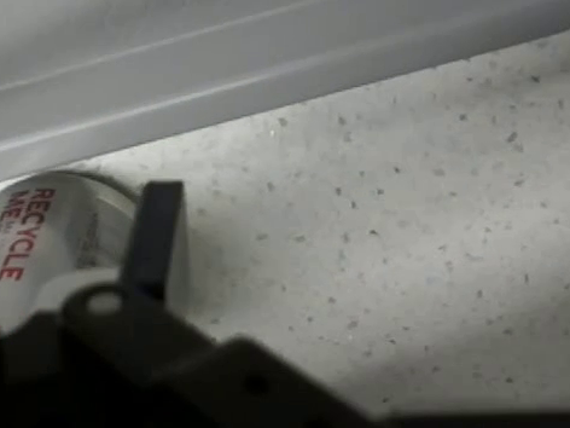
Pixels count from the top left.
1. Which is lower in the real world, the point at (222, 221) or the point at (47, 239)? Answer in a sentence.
The point at (222, 221) is lower.
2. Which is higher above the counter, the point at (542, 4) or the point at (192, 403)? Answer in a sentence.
It's the point at (192, 403).
